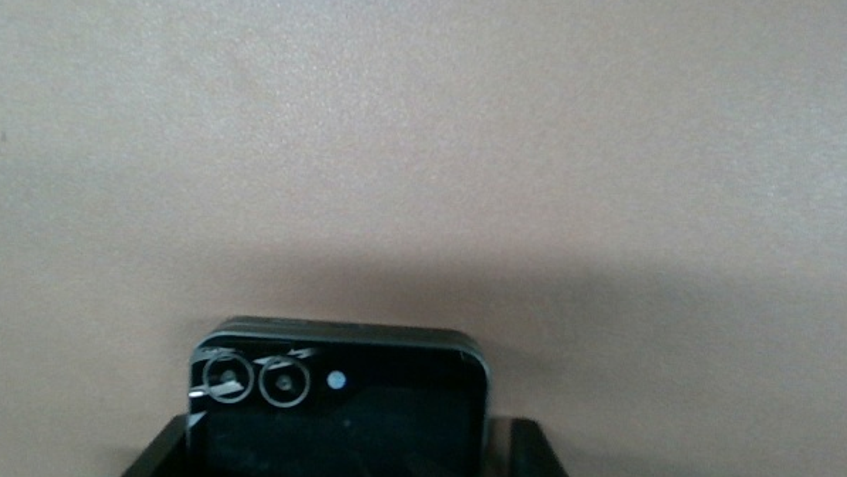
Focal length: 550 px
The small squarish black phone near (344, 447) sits 3.9 cm from the gripper's fingertips.
